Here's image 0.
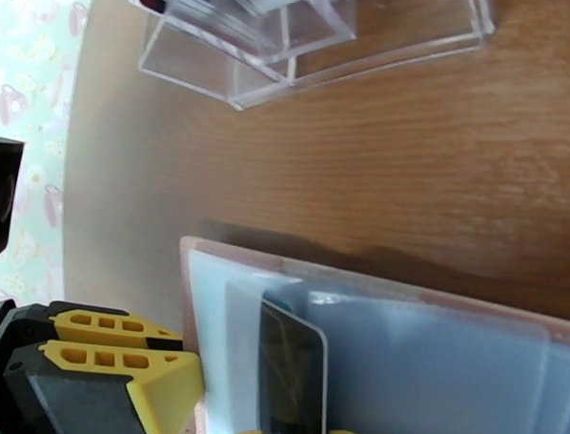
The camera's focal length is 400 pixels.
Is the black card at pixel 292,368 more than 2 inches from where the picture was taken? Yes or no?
yes
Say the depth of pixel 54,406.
4.0 inches
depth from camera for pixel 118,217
10.4 inches
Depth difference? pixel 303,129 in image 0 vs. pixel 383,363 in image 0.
1.1 inches
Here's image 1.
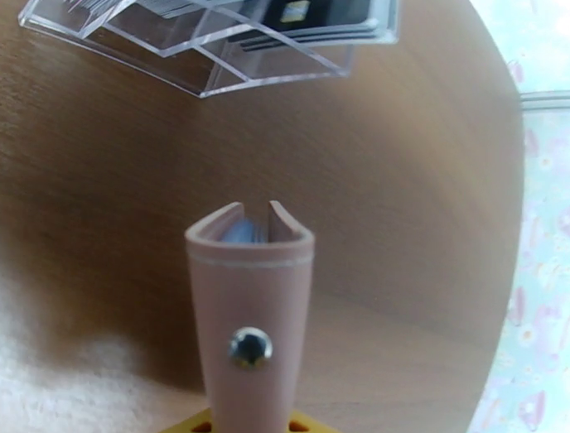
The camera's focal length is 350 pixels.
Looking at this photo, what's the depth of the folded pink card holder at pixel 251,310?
2.0 inches
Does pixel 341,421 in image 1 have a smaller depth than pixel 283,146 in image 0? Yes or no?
no
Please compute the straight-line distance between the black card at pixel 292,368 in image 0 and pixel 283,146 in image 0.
2.6 inches
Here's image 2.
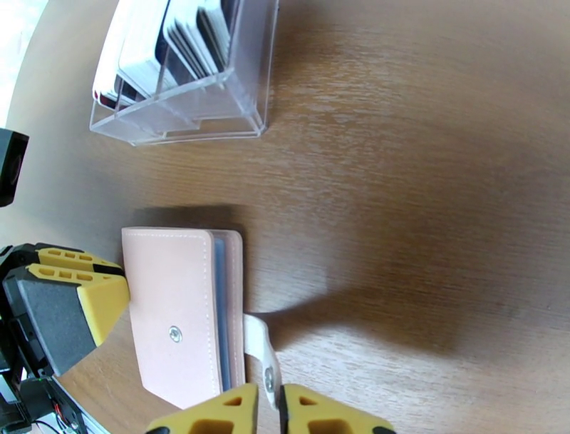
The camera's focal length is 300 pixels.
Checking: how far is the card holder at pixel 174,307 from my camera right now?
5.5 inches
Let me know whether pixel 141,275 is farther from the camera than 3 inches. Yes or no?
yes
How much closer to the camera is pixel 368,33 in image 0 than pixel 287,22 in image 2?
1.0 inches
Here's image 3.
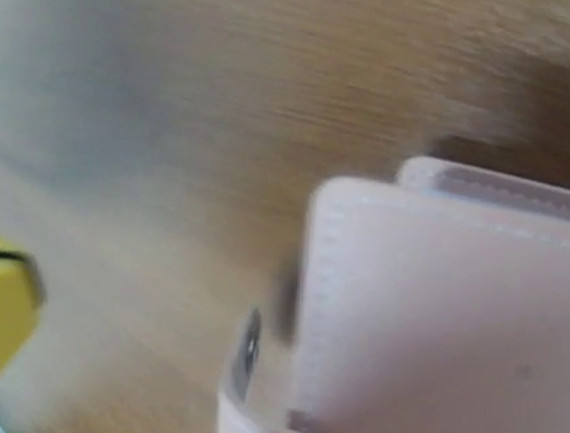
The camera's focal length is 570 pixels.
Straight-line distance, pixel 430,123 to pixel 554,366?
2.3 inches
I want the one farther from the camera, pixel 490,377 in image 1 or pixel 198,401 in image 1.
pixel 490,377 in image 1
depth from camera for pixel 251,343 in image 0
4.9 inches
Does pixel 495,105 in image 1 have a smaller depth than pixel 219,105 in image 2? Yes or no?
no
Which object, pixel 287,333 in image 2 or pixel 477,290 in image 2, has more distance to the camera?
pixel 287,333 in image 2
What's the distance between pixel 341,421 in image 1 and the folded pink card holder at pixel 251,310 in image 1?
8.1 inches
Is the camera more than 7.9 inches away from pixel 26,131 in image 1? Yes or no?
no
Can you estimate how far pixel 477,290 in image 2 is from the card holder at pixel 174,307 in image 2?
5.5 inches
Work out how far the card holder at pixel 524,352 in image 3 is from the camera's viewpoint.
2.9 inches
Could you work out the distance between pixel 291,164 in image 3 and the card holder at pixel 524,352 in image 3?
3.1 inches
